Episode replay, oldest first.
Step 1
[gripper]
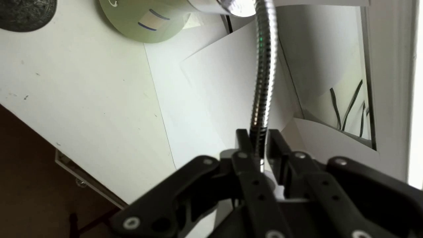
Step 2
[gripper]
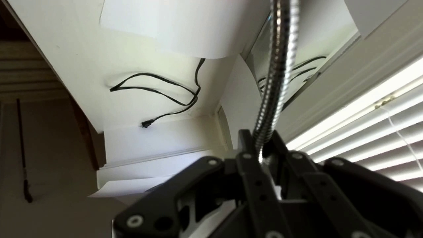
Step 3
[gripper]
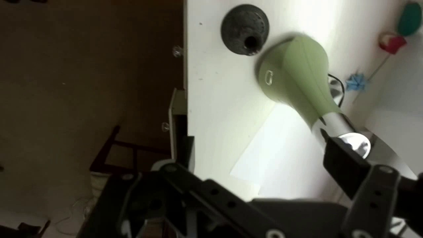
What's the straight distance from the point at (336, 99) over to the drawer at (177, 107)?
42.6 cm.
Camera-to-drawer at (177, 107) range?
72.6 cm.
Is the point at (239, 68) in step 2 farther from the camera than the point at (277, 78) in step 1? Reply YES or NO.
YES.
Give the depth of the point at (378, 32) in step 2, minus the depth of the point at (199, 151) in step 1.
-27.3 cm.
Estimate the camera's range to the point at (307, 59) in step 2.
73.1 cm.
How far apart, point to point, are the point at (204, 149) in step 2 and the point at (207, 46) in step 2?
40.0 cm.
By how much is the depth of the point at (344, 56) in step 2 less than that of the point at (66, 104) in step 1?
6.0 cm.
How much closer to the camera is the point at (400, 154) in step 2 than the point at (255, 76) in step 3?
24.0 cm.
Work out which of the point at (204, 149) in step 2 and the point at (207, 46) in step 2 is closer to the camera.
The point at (207, 46) in step 2.
